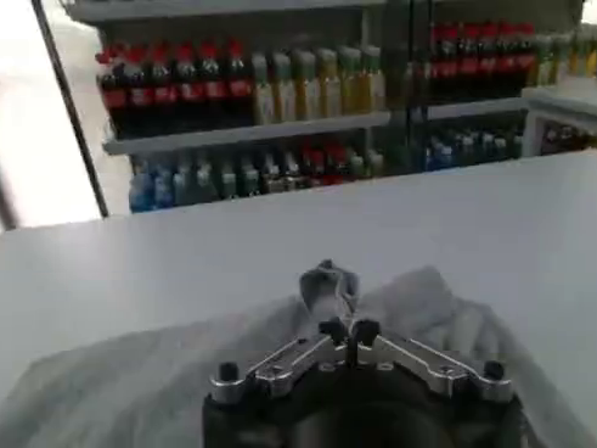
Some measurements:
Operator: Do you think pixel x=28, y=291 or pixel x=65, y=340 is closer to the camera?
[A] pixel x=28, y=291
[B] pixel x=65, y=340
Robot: B
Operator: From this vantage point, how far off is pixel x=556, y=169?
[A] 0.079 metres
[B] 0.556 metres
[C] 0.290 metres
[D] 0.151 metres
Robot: B
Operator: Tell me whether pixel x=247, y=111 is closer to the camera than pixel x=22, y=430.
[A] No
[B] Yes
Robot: A
